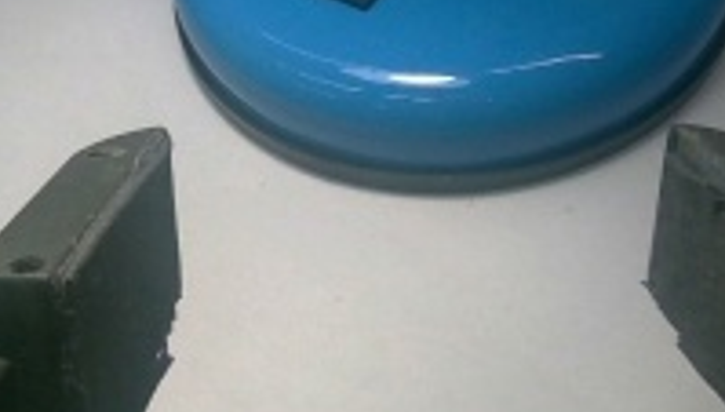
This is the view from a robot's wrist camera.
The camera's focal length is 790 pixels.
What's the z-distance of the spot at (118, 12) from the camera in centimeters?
21.1 centimeters

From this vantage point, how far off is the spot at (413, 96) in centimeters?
15.8 centimeters

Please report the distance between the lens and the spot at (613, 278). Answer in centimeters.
15.6 centimeters

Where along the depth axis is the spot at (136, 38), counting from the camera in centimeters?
20.5 centimeters

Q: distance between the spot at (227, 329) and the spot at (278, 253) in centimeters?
1.9 centimeters

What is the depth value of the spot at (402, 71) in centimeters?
15.9 centimeters

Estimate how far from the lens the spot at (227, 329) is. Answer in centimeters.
16.0 centimeters

